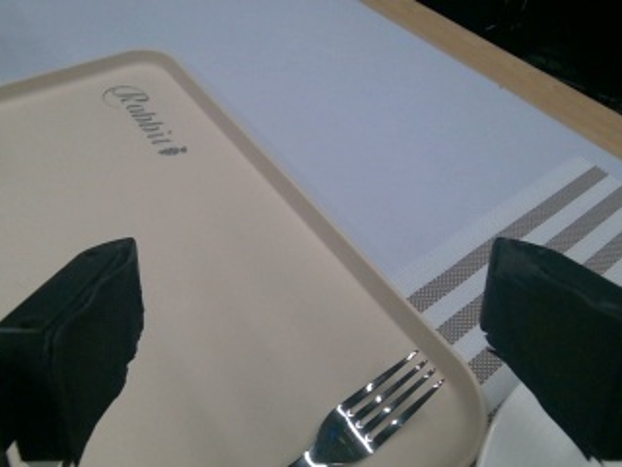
Question: I need the actual distance from the spot at pixel (436, 442) to the spot at pixel (170, 431), not the on-screen one.
Answer: 122 millimetres

Question: What's the 3D distance the spot at pixel (558, 158) to the spot at pixel (531, 106)?
Answer: 70 millimetres

Question: Quick one: depth of the spot at pixel (170, 431)?
Answer: 186 millimetres

Question: Estimate the camera's range to the spot at pixel (214, 35).
Answer: 412 millimetres

Question: How far apart are the spot at pixel (331, 409) and the spot at pixel (214, 35) in real space, point to point?
Answer: 365 millimetres

